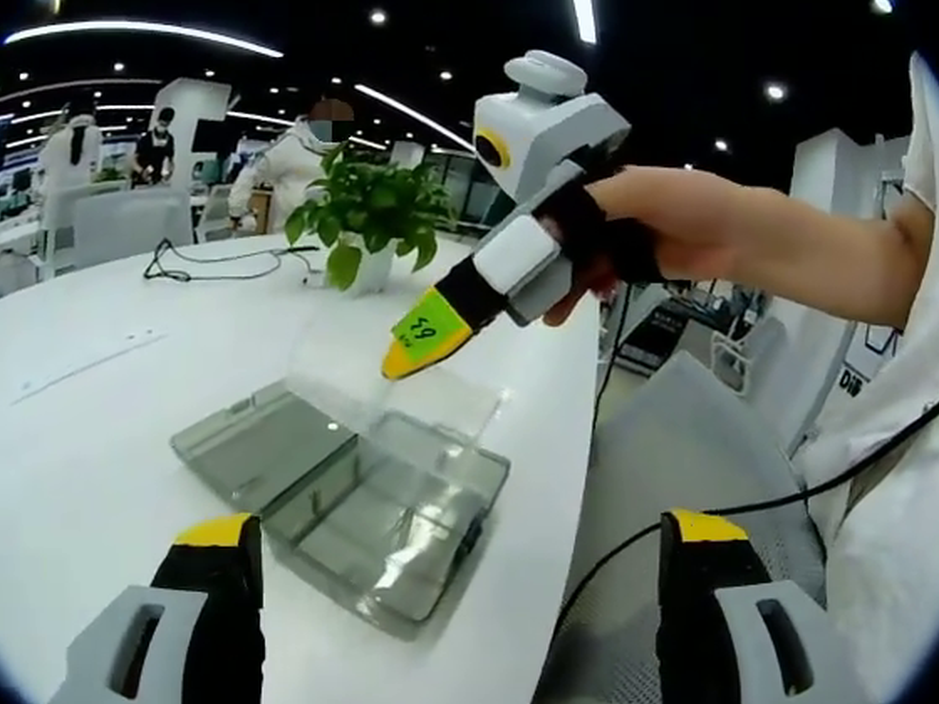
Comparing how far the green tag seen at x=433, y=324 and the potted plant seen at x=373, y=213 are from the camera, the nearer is the green tag.
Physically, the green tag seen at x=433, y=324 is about 3 cm in length.
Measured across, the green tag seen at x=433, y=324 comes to 2 cm.
